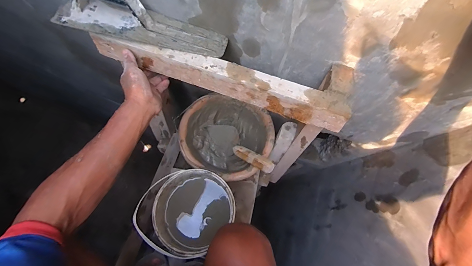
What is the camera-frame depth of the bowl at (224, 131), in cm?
72.7
